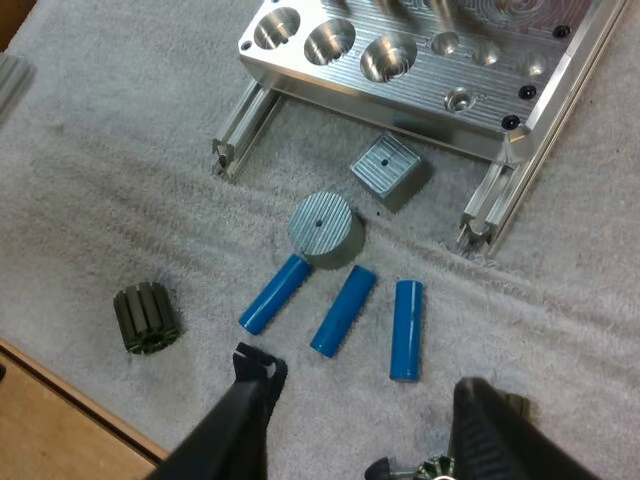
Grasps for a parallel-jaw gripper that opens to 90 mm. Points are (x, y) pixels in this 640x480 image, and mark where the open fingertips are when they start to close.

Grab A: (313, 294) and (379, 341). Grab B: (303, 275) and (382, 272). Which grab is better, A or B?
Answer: A

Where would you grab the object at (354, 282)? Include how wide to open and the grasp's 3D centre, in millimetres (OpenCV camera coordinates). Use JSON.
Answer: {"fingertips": [[325, 302], [369, 325]], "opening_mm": 38, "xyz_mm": [13, 44, 421]}

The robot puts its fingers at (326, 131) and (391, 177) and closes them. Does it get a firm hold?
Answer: No

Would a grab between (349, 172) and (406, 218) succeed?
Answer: Yes

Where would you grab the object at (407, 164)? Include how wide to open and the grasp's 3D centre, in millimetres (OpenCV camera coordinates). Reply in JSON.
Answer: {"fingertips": [[346, 169], [412, 219]], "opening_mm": 70, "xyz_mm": [36, -41, 444]}

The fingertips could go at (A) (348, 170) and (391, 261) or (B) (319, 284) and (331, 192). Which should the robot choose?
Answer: B

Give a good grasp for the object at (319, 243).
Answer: [[297, 199], [335, 290]]

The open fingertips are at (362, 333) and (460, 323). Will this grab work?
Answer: Yes

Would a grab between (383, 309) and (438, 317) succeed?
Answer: Yes

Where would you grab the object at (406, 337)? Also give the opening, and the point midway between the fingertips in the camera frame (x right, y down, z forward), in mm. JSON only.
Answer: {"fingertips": [[380, 331], [439, 333]], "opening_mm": 40, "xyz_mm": [53, 54, 400]}

